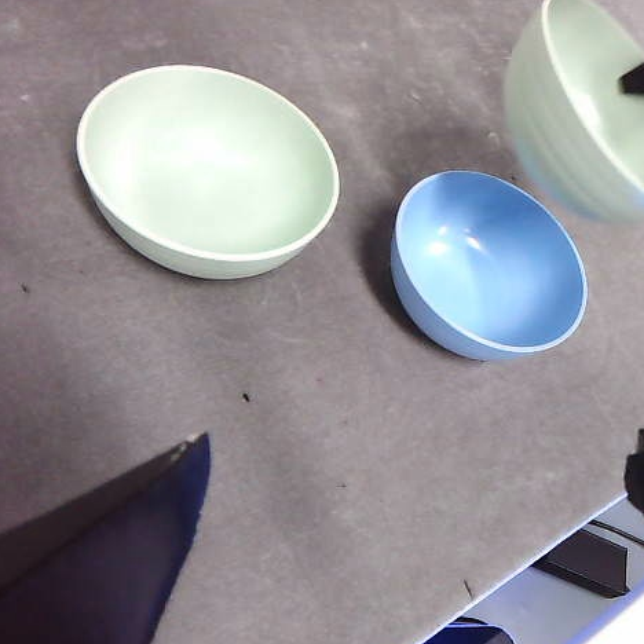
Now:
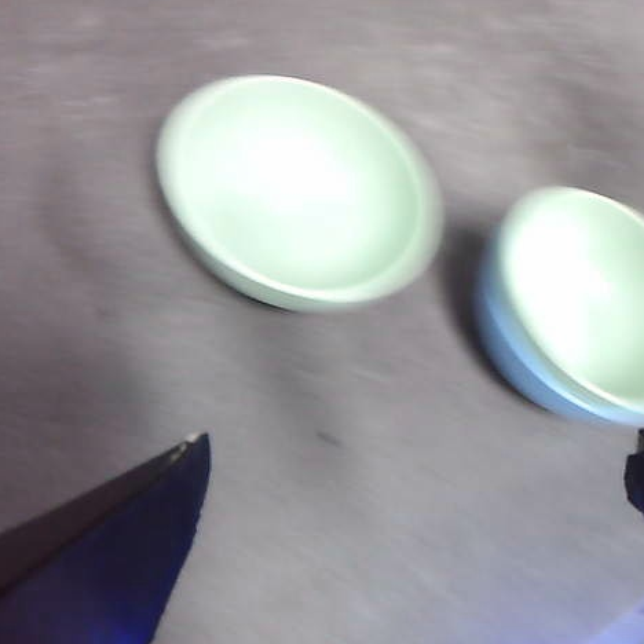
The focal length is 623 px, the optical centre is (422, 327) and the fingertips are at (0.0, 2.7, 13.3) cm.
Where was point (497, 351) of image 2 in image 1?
[413, 308]
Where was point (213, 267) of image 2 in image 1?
[136, 243]
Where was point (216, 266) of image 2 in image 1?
[139, 242]
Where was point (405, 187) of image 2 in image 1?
[319, 163]
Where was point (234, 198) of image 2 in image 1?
[156, 181]
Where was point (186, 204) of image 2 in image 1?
[109, 188]
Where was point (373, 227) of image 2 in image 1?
[292, 201]
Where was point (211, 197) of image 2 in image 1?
[132, 180]
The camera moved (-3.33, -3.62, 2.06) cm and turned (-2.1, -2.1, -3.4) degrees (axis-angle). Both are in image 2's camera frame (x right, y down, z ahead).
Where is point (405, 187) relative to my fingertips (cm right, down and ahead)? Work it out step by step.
Same point in image 1: (319, 163)
Lens distortion: small
Corrected for the turn = (319, 163) rotated by (2.1, 2.1, 3.4) degrees = (352, 134)
Disparity in x = 352 − 405 = -53 px
Pixels from centre = 352 − 422 = -70 px
Depth = (focal length × move right − pixels from centre × move ahead) / disparity = (623 × (-3.33) − (-70) × 2.06) / (-53) = (-2074.59 − (-144.2)) / (-53) = -1930.39 / (-53) = 36.4 cm
Right of the camera = (x − centre x) × depth / focal length = (405 − 422) × 36.4 / 623 = -1.0 cm
Down from the camera = (y − centre y) × depth / focal length = (187 − 327) × 36.4 / 623 = -8.2 cm
From the fingertips = (right, down, depth) − fingertips = (-1.0, -8.2, 36.4) − (0.0, 2.7, 13.3) = (-1.0, -10.9, 23.1) cm
Between the fingers? no
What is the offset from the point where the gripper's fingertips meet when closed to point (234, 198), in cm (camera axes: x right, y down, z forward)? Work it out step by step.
Same point in image 1: (156, 181)
Lens distortion: small
Corrected for the turn = (156, 181) rotated by (2.1, 2.1, 3.4) degrees = (190, 144)
Disparity in y = 144 − 198 = -54 px
Pixels from centre = 144 − 327 = -183 px
Depth = (focal length × move down − pixels from centre × move ahead) / disparity = (623 × (-3.62) − (-183) × 2.06) / (-54) = (-2255.26 − (-376.98)) / (-54) = -1878.28 / (-54) = 34.8 cm
Right of the camera = (x − centre x) × depth / focal length = (234 − 422) × 34.8 / 623 = -10.5 cm
Down from the camera = (y − centre y) × depth / focal length = (198 − 327) × 34.8 / 623 = -7.2 cm
From the fingertips = (right, down, depth) − fingertips = (-10.5, -7.2, 34.8) − (0.0, 2.7, 13.3) = (-10.5, -9.9, 21.5) cm
Between the fingers? no
